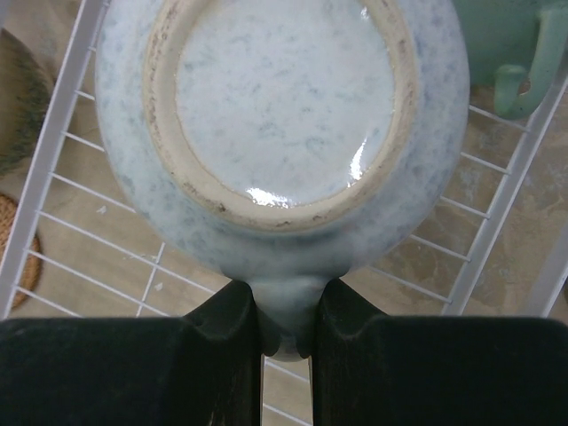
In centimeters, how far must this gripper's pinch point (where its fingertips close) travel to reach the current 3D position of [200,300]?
13.4

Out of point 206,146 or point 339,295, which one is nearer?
point 206,146

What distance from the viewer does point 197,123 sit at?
0.235 ft

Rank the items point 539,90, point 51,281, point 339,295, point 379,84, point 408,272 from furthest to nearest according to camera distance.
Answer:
point 51,281 > point 408,272 > point 539,90 > point 339,295 > point 379,84

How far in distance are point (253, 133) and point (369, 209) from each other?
0.030 metres

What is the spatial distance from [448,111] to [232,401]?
0.073 m

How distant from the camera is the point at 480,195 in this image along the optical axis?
0.238 meters

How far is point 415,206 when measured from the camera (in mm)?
80

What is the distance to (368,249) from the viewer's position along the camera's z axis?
0.082 metres

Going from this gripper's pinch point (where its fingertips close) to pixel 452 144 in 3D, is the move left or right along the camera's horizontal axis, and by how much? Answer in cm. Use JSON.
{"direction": "right", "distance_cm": 3.7}

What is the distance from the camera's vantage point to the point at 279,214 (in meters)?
0.073

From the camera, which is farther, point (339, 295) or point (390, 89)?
point (339, 295)

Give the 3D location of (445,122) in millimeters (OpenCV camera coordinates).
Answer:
(34, -21, 75)

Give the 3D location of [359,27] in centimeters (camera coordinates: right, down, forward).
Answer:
(1.4, -3.7, 6.8)

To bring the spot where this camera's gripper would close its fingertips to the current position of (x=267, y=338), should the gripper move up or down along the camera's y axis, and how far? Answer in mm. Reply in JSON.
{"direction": "down", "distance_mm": 18}

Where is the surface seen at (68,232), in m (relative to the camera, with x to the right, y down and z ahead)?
(-0.168, 0.011, 0.262)

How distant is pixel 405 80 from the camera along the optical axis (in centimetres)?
6.9

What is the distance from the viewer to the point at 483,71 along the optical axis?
0.176 m

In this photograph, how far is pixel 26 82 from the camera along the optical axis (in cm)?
20.3

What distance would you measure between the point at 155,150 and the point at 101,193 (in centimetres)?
21.2

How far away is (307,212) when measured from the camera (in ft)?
0.238

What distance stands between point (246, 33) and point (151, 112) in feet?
0.082

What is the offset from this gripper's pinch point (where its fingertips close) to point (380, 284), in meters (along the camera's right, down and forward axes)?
(0.065, 0.031, 0.096)

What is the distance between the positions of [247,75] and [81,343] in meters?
0.056

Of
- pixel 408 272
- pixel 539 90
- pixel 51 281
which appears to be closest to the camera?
pixel 539 90

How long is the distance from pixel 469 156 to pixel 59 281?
1.008ft
